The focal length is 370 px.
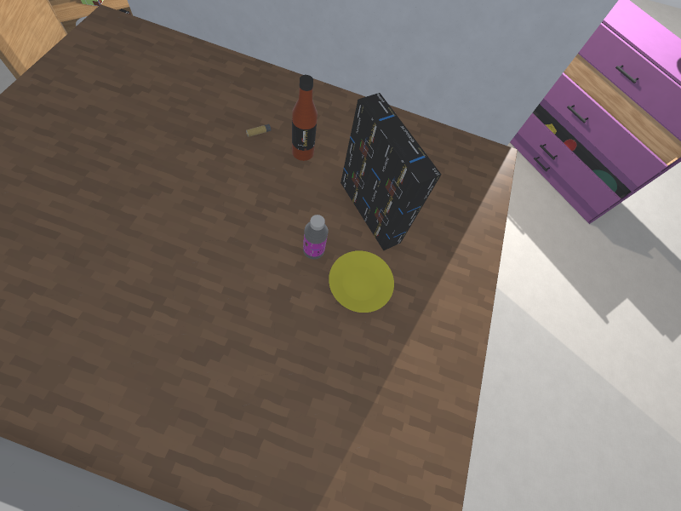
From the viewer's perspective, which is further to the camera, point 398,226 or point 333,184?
point 333,184

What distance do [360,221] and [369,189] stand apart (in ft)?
0.37

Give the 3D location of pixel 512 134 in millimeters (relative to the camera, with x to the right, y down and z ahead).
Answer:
(567, -396, 1215)

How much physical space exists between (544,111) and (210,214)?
2.07 m

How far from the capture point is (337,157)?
1009mm

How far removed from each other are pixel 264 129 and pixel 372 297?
0.54 m

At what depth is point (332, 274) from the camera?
84.1 cm

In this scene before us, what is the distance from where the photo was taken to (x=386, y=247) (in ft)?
2.93

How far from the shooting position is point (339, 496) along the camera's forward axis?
67.6 centimetres

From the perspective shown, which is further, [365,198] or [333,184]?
[333,184]

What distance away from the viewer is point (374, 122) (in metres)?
0.71

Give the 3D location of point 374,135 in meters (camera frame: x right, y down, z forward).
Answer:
(0.068, -0.235, 0.724)

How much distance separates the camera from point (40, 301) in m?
0.76

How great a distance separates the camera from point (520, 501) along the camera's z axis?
1419mm

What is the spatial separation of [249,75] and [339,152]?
0.38 meters

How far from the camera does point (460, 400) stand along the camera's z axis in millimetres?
776

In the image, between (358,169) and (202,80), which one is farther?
(202,80)

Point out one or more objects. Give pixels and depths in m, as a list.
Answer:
- battery (258, 130): 0.995 m
- plate (361, 281): 0.858 m
- box (386, 171): 0.741 m
- bottle (304, 121): 0.865 m
